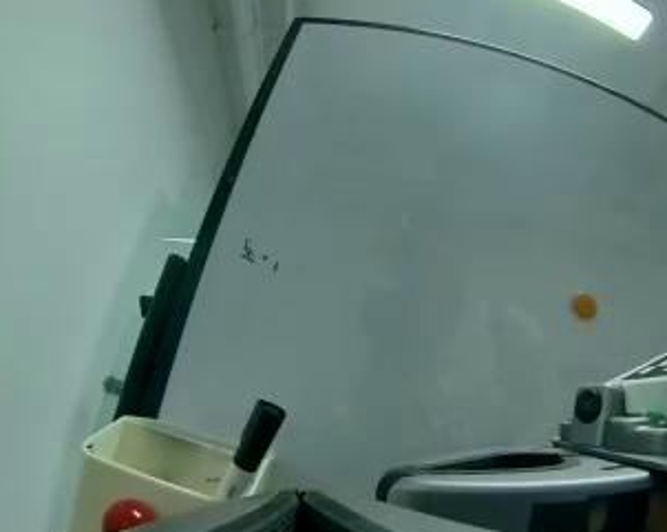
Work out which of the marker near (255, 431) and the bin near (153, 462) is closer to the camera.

The marker

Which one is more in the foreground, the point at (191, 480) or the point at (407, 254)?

The point at (191, 480)

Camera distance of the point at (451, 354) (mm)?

~323 millimeters

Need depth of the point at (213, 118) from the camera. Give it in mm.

~2518 millimeters

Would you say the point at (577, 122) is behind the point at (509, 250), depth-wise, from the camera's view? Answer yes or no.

Yes

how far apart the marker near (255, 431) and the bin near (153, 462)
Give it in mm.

~117 millimeters

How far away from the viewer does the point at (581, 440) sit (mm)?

~145 millimeters

